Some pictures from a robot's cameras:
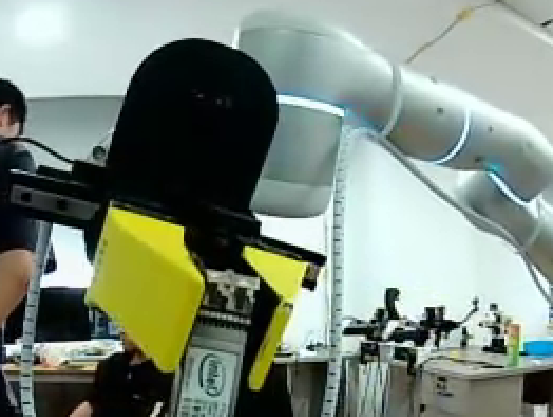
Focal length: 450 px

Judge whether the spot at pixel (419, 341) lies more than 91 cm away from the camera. Yes.
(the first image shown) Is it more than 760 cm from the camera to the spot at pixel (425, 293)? No.
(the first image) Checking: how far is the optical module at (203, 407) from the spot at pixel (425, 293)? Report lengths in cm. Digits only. 337
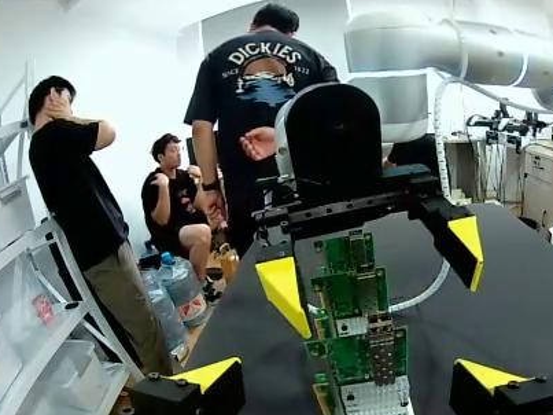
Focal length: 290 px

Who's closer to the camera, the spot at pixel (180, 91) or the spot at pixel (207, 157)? spot at pixel (207, 157)
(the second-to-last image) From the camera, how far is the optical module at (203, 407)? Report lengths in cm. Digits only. 8
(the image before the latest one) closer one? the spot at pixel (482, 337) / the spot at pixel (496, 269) spot at pixel (482, 337)
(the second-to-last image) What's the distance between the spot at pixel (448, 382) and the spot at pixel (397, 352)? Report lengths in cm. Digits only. 39
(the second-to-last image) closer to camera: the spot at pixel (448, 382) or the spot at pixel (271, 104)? spot at pixel (271, 104)
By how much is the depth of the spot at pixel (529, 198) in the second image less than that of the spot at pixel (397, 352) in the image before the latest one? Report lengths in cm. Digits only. 66
